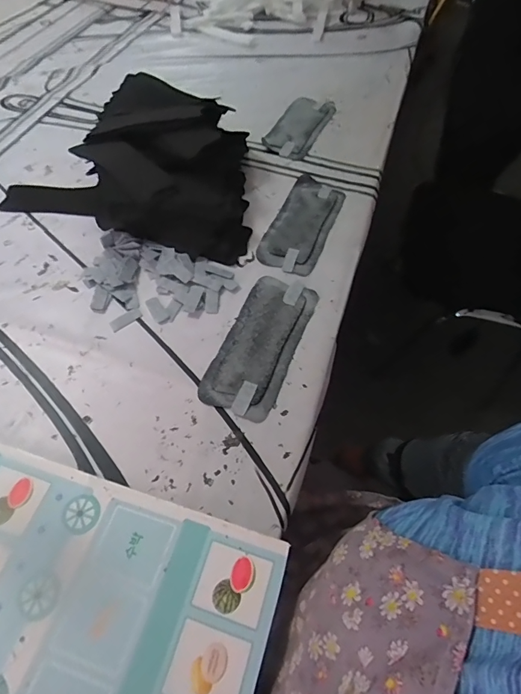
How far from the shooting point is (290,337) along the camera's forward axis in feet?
1.92

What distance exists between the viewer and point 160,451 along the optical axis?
48.9cm

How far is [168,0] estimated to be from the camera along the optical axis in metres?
1.27

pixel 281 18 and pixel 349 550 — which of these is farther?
pixel 281 18

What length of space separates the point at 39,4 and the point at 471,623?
1.76 meters

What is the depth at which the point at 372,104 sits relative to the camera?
3.273 feet

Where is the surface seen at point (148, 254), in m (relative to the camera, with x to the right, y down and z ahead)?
(-0.178, -0.147, 0.640)

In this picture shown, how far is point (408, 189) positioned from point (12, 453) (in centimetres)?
149.8

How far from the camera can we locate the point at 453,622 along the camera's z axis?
0.790 ft

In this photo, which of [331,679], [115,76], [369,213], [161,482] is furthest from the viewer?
[115,76]

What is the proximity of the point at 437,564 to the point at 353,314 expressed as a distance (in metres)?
1.36

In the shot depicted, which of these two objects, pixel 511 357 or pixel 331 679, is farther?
pixel 511 357

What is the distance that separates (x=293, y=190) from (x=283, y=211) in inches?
2.72

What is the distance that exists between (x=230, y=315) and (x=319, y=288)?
152 millimetres

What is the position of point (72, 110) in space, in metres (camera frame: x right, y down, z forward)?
(-0.412, -0.518, 0.883)

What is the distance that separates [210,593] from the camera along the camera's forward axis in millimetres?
406

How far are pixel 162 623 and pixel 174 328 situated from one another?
0.36 metres

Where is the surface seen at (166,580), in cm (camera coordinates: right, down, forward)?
(-9.6, 23.8, 41.2)

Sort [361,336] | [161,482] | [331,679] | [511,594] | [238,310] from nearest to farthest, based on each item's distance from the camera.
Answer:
[511,594]
[331,679]
[161,482]
[238,310]
[361,336]

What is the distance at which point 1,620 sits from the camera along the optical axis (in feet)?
1.28

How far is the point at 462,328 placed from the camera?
1.41 meters

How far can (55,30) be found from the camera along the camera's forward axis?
44.65 inches

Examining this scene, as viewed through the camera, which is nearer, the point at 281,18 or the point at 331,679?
the point at 331,679
